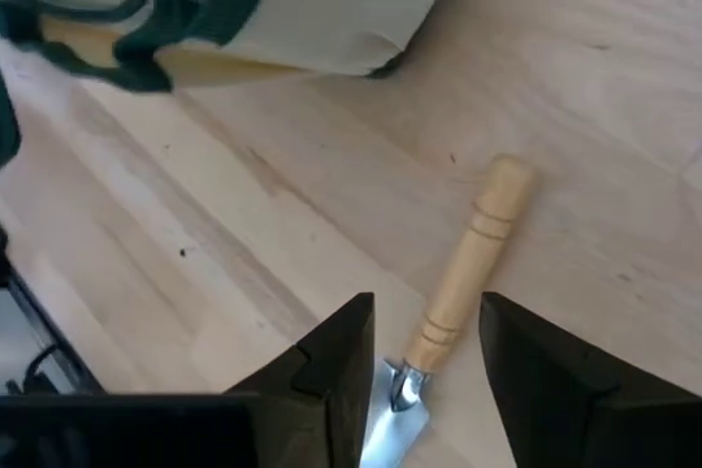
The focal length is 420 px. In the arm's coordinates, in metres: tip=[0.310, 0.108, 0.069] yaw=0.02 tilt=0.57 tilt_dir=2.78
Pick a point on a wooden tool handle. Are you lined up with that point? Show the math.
Wooden tool handle: pixel (502, 200)
Spot straight below the gripper: (486, 268)
Error right in the image ≈ 0.006 m
Error up in the image ≈ 0.026 m
Image right, in the arm's axes = (cos(yaw), sin(yaw)) = (cos(0.02), sin(0.02)) = (1.000, 0.020)
Image up, in the arm's axes = (-sin(yaw), cos(yaw)) = (-0.020, 1.000)
Move = error right × image right + error up × image up = 0.006 × (1.000, 0.020) + 0.026 × (-0.020, 1.000) = (0.005, 0.026) m
Goal = tip + move = (0.310, 0.108) + (0.005, 0.026) = (0.315, 0.134) m
Distance to move = √(0.005² + 0.026²) = 0.026 m
Lined up (within 0.02 m)? 0.026 ≥ 0.02, so no
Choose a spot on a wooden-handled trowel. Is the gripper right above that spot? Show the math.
Wooden-handled trowel: pixel (398, 414)
Spot straight below the gripper: (486, 268)
Error right in the image ≈ -0.038 m
Error up in the image ≈ -0.072 m
Image right, in the arm's axes = (cos(yaw), sin(yaw)) = (cos(0.02), sin(0.02)) = (1.000, 0.020)
Image up, in the arm's axes = (-sin(yaw), cos(yaw)) = (-0.020, 1.000)
Move = error right × image right + error up × image up = -0.038 × (1.000, 0.020) + (-0.072) × (-0.020, 1.000) = (-0.037, -0.073) m
Goal = tip + move = (0.310, 0.108) + (-0.037, -0.073) = (0.273, 0.035) m
Distance to move = √((-0.037)² + (-0.073)²) = 0.082 m
Lined up (within 0.02 m)? 0.082 ≥ 0.02, so no
